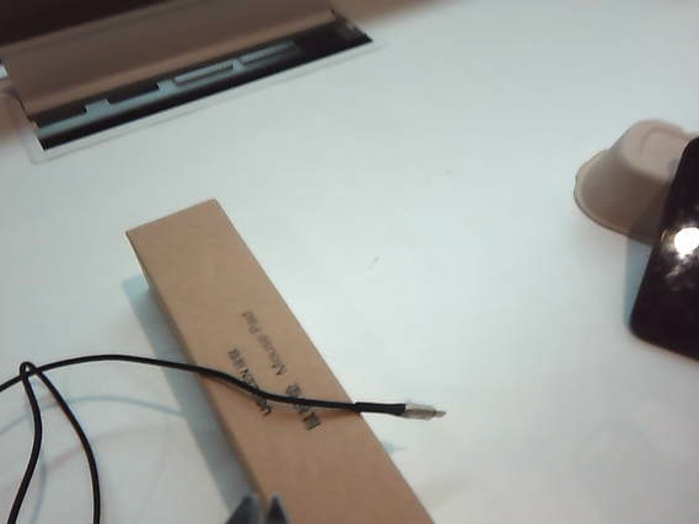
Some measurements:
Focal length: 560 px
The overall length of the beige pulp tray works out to 4 inches.
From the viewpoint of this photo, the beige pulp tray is 18 inches away.
